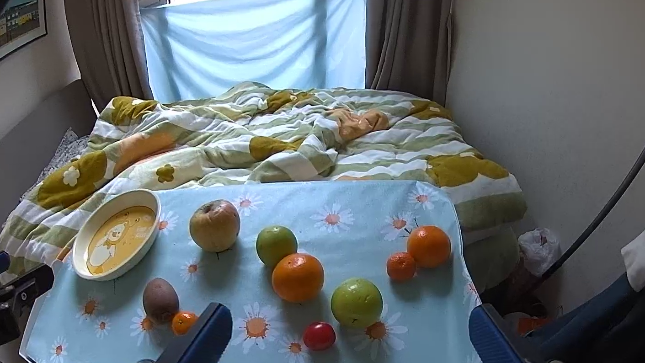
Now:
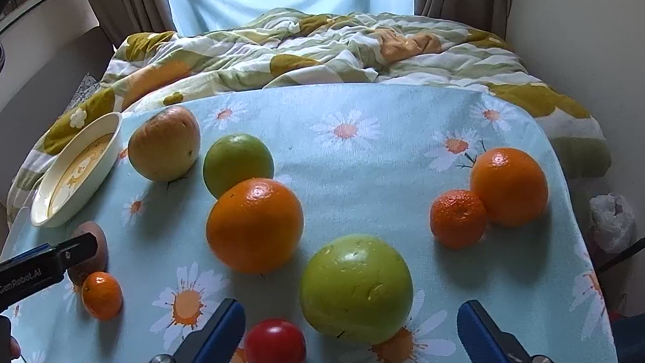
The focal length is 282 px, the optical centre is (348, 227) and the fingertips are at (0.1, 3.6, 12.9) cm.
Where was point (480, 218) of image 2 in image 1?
[412, 265]
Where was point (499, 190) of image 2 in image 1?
[422, 250]
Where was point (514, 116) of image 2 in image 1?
[437, 198]
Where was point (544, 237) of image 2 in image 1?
[451, 271]
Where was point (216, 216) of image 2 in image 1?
[279, 274]
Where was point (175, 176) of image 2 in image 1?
[224, 248]
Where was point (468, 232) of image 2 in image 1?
[406, 272]
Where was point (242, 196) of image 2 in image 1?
[296, 262]
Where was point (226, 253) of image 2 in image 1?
[286, 293]
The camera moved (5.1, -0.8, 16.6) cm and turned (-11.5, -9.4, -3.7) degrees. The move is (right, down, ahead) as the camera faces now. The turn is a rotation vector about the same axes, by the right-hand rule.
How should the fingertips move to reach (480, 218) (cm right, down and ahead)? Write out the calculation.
Same point in image 1: (412, 265)
Lens distortion: too large to triangulate
Depth ≈ 15.8 cm
Right of the camera ≈ 8.0 cm
Down from the camera ≈ -0.6 cm
From the fingertips = (right, down, depth) − fingertips = (8.0, -0.6, 15.8) − (0.1, 3.6, 12.9) = (7.9, -4.2, 2.9) cm
Would closing now pinch that exact spot? no
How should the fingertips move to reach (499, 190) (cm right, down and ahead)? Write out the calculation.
Same point in image 1: (422, 250)
Lens distortion: too large to triangulate
Depth ≈ 15.8 cm
Right of the camera ≈ 9.5 cm
Down from the camera ≈ -2.3 cm
From the fingertips = (right, down, depth) − fingertips = (9.5, -2.3, 15.8) − (0.1, 3.6, 12.9) = (9.4, -5.9, 2.9) cm
Would closing now pinch that exact spot? no
